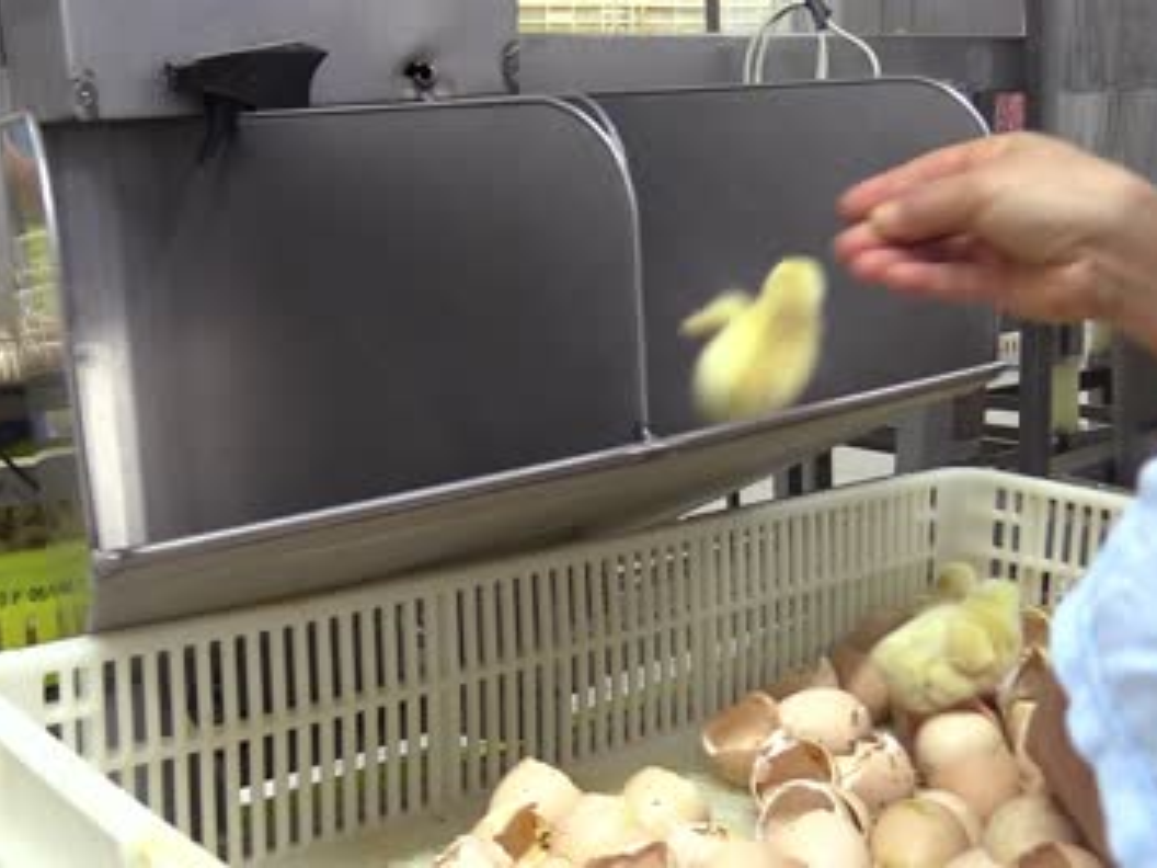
[request] The brown eggshell at column 981, row 780 width, in meters? Answer in JSON.
[reply] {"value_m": 0.04}
